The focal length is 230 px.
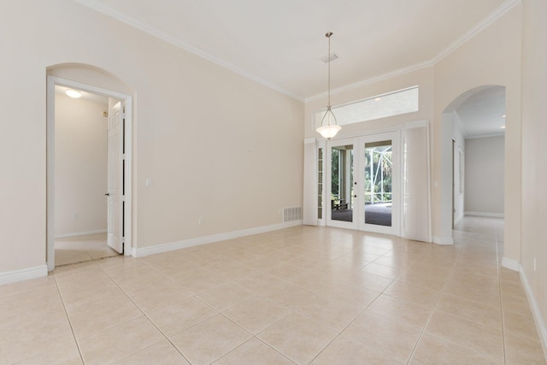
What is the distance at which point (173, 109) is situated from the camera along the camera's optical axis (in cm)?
430

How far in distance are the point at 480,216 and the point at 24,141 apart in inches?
520

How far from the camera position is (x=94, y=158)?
19.6 ft

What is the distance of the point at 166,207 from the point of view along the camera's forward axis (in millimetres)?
4215

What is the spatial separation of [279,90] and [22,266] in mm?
5980

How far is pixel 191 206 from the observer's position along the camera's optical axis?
14.9 feet

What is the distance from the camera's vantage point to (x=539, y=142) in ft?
6.84

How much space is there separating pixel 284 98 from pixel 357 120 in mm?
2107

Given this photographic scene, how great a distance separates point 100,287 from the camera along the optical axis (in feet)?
9.06

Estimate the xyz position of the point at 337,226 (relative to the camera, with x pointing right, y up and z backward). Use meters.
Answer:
(1.80, -1.25, -6.62)

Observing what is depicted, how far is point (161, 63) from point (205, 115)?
1.15 meters

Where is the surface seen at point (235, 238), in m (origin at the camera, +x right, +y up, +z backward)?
(-0.85, -1.26, -5.23)

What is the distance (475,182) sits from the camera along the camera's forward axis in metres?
9.68

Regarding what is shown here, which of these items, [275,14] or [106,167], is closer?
[275,14]

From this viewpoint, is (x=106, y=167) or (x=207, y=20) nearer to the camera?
(x=207, y=20)

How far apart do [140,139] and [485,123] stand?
10.3 meters

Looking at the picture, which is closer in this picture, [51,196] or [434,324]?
[434,324]

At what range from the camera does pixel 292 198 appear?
6.89 metres

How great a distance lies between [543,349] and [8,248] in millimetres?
5320

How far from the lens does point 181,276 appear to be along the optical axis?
3.10 meters

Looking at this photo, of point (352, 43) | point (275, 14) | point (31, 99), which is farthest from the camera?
point (352, 43)

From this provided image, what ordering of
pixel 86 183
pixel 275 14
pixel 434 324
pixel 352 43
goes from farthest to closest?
pixel 86 183 → pixel 352 43 → pixel 275 14 → pixel 434 324

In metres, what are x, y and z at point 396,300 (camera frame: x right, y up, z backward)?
(1.29, -1.24, -2.47)
